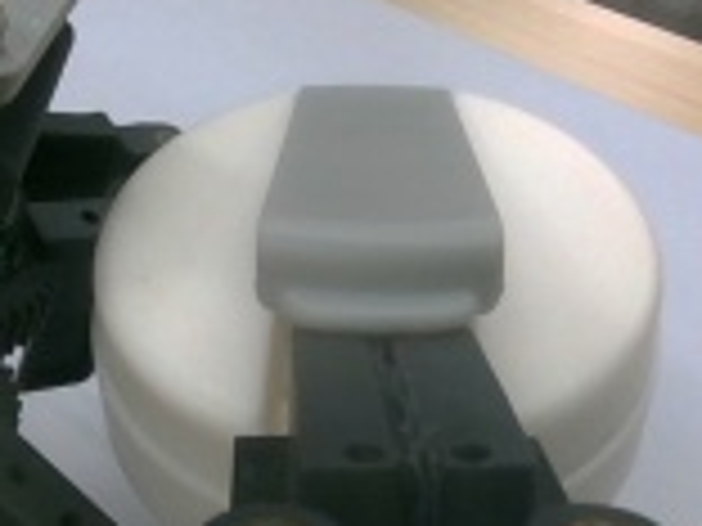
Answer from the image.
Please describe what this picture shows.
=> A black robotic gripper is positioned at a round white object with a grey piece across its top, on a pale surface with a light wooden strip behind it.
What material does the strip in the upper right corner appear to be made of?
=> Light-coloured wood.
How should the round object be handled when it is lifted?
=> It should be gripped securely and kept level in case it has a loose lid or contents.
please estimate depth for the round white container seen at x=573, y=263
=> Roughly 11.3 cm from the viewpoint.
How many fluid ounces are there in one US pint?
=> There are 16 US fluid ounces in one US pint.
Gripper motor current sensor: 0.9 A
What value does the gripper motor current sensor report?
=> 0.9 A.
